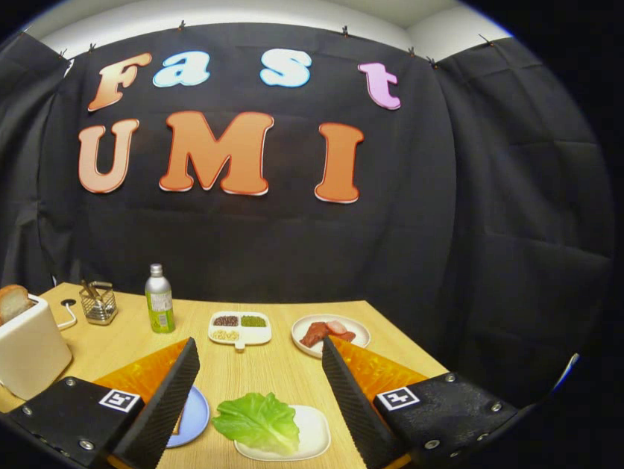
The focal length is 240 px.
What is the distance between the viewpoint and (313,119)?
2.430 ft

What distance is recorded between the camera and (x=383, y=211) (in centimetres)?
84.9

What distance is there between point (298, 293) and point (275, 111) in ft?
2.355

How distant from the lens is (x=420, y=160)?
83.5 centimetres

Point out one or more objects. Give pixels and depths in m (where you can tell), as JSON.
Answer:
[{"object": "white toaster", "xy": [15, 345]}, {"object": "wire holder", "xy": [98, 302]}, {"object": "green-labelled bottle", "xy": [159, 300], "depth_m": 0.451}, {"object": "white tray", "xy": [314, 432]}, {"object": "blue plate", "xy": [197, 415], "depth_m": 0.241}]

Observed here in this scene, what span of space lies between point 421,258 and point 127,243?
1101 millimetres

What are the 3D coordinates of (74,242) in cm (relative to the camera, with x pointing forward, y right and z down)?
(65.1, -96.1, 2.8)

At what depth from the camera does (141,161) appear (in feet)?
2.110

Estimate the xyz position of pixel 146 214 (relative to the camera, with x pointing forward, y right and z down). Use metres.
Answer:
(0.685, -0.550, -0.083)

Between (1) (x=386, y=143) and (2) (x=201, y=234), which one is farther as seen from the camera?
(1) (x=386, y=143)

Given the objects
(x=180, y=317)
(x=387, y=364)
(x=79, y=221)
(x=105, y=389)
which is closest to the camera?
(x=105, y=389)

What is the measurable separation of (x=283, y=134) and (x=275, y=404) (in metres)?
0.808

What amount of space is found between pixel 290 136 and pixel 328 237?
0.402 metres

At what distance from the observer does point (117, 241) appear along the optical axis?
679 millimetres

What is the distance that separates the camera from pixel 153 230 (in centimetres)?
69.9

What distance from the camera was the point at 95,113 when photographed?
551mm

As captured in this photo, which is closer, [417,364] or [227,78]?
[417,364]

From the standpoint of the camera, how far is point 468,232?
80.1 centimetres
